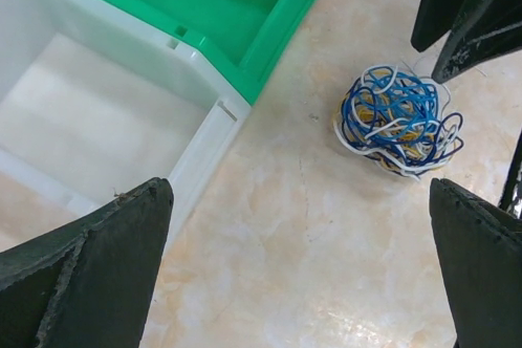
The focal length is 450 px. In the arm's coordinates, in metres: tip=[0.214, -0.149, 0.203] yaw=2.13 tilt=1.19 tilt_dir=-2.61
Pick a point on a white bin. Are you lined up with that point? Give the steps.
White bin: pixel (67, 93)
Spot straight below the gripper: (285, 243)
Error right in the picture ≈ -0.168 m
Error up in the picture ≈ 0.109 m
Picture right, in the arm's axes = (cos(yaw), sin(yaw)) = (cos(2.13), sin(2.13)) = (-0.531, 0.848)
Picture up, in the arm's axes = (-sin(yaw), cos(yaw)) = (-0.848, -0.531)
Move = error right * picture right + error up * picture up = -0.168 * (-0.531, 0.848) + 0.109 * (-0.848, -0.531) = (-0.003, -0.200) m
Goal = tip + move = (0.214, -0.149) + (-0.003, -0.200) = (0.211, -0.349) m
Length of the move = sqrt((-0.003)^2 + (-0.200)^2) = 0.200 m
Lined up (within 0.02 m)? 0.200 >= 0.02, so no
